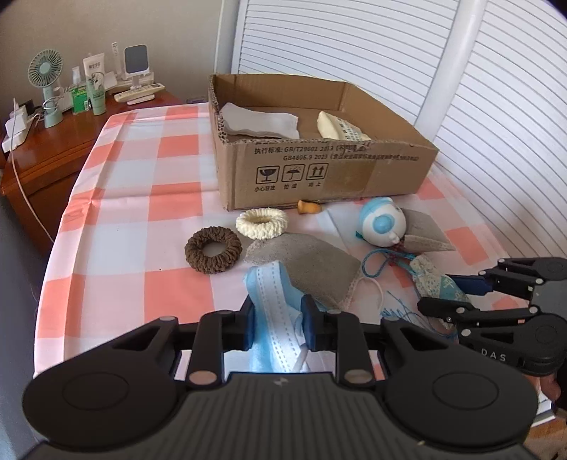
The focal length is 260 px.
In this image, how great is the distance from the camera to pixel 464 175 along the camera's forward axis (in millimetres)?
421

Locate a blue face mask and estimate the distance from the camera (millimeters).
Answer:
(273, 301), 127 millimeters

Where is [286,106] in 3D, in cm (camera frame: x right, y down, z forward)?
(1.1, -23.2, 42.5)

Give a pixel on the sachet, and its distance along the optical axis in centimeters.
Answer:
(436,283), 20.3 centimeters

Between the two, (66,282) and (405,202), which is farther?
(405,202)

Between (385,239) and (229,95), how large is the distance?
1.081ft

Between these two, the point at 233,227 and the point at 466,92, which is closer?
the point at 233,227

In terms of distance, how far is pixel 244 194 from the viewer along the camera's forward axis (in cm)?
23.8

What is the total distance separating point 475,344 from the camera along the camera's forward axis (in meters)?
0.126

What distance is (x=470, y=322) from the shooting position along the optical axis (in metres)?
0.148

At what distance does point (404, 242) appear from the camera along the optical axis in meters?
0.231

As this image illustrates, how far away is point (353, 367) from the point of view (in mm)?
65

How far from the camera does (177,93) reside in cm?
85.0

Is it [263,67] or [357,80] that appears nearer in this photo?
[357,80]

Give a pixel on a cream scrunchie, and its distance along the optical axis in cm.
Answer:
[261, 223], 22.7 cm

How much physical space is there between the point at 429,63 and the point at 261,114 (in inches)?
15.11

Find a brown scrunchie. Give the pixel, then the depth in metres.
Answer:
[213, 250], 0.216 metres

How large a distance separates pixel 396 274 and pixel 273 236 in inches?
4.84

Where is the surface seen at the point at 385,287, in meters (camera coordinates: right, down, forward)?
(0.095, 0.044, 0.223)

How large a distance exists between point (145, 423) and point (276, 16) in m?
0.927

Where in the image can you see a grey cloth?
(259,122)

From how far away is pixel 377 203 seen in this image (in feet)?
0.765

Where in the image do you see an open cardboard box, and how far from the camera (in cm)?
(319, 170), 24.3 cm
